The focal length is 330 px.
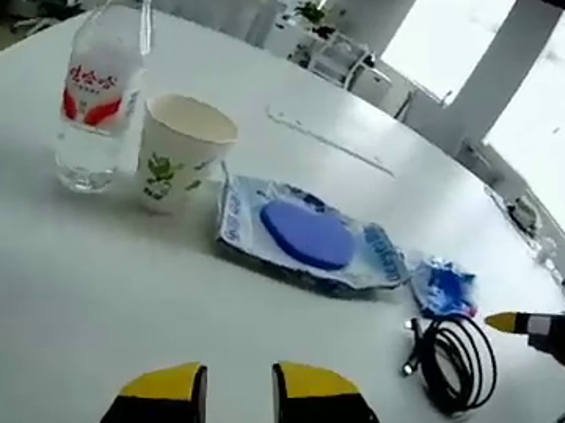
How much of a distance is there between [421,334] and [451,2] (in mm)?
4674

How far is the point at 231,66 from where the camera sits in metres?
0.68

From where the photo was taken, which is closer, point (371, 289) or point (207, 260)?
point (207, 260)

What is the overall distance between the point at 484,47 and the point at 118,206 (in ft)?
13.14

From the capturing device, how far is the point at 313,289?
0.28 metres

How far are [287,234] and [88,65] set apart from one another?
216 millimetres

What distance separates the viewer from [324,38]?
326.1cm

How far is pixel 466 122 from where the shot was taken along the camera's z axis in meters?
2.82

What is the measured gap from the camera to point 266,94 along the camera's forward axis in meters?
0.63

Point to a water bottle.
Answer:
(102, 82)

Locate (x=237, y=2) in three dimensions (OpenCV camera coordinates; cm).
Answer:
(-13.2, -72.5, 97.7)

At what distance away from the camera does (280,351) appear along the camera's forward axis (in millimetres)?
219

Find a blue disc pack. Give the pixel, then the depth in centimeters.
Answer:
(305, 237), 31.4 centimeters

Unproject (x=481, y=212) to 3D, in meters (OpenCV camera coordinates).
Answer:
(0.644, -0.002, 0.934)

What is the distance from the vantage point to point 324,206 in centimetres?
37.3

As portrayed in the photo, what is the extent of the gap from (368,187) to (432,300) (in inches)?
8.86

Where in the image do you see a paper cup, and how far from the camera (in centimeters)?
[179,152], 21.8 centimeters

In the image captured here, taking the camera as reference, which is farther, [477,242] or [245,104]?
[477,242]

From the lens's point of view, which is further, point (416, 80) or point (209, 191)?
point (416, 80)

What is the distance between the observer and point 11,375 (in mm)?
113
